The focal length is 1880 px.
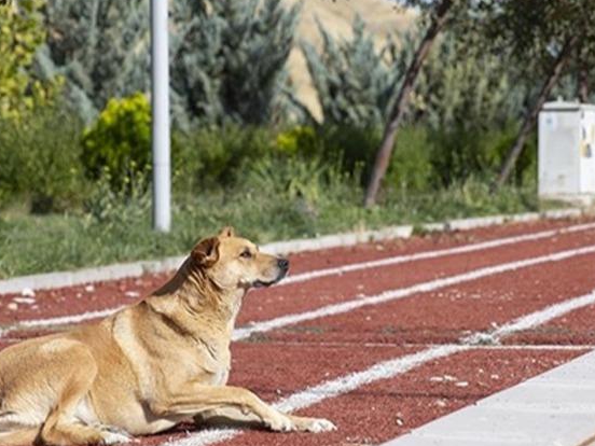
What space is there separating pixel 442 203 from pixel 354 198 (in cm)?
153

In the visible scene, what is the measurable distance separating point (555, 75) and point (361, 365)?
2802 centimetres

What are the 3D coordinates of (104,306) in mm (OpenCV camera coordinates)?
(-1665, 719, 16185)

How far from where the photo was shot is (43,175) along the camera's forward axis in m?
30.6

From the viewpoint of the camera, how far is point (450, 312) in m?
14.8

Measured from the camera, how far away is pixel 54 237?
74.8 ft

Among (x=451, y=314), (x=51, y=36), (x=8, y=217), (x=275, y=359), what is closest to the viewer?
(x=275, y=359)

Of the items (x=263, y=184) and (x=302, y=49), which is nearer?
(x=263, y=184)

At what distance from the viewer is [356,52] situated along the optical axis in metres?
44.5

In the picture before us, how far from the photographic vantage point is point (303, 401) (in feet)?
32.5

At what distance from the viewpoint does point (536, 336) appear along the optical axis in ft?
41.8

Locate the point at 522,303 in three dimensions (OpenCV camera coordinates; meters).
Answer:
(1.85, 0.66, 15.50)

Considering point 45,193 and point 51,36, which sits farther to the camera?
point 51,36

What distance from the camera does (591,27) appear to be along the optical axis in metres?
33.5

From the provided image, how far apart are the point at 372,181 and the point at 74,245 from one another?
11.1 meters

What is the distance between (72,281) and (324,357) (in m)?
7.26

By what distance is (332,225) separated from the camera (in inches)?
1042

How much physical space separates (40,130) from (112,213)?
290 inches

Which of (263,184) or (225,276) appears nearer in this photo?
(225,276)

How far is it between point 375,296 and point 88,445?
809 cm

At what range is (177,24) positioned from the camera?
145ft

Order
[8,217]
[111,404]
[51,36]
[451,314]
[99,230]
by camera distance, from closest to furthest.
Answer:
[111,404] < [451,314] < [99,230] < [8,217] < [51,36]

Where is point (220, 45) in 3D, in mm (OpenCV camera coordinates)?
(-1795, -4129, 43869)
